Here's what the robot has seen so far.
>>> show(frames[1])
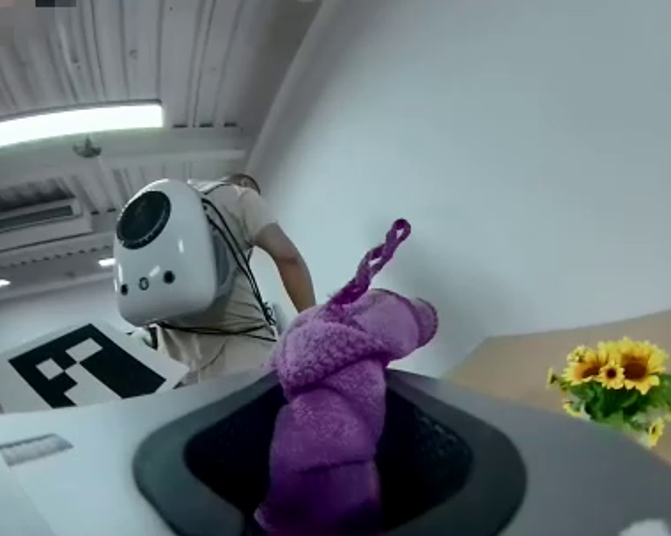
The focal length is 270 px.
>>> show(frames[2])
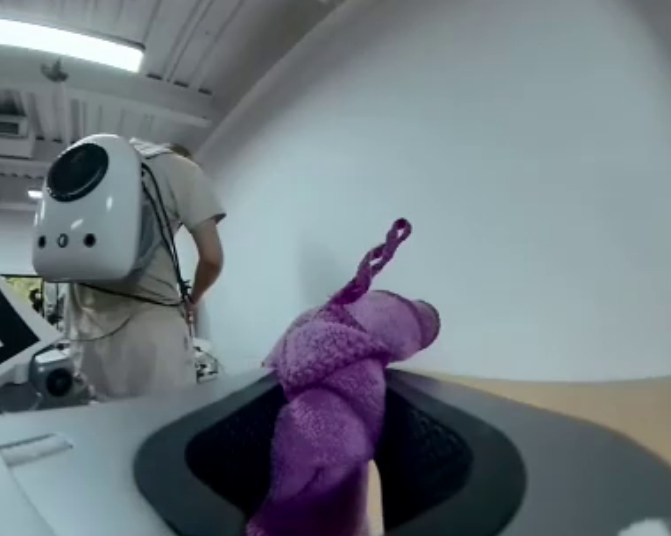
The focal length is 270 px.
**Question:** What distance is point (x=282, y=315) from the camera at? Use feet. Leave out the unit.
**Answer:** 5.0

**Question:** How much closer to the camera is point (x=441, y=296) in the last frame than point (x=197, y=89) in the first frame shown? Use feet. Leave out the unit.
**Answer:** 2.7

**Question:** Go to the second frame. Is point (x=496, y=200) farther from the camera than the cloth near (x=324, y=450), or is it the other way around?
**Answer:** point (x=496, y=200)

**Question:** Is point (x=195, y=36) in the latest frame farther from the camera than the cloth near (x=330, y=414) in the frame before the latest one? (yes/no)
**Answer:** yes

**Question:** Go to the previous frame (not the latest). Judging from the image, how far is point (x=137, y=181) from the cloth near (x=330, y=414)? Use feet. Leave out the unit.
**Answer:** 11.7

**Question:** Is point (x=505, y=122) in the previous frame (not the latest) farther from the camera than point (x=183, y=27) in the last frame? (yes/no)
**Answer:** no

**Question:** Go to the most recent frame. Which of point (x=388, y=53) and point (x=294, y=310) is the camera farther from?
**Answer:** point (x=294, y=310)

